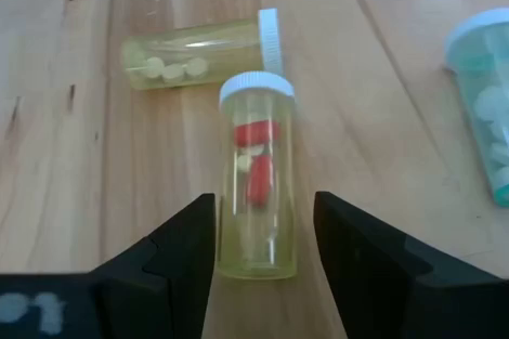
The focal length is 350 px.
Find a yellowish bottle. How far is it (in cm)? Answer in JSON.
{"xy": [257, 245], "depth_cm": 10.2}
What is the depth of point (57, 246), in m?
0.121
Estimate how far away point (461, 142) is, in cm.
12.1
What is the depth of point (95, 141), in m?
0.143
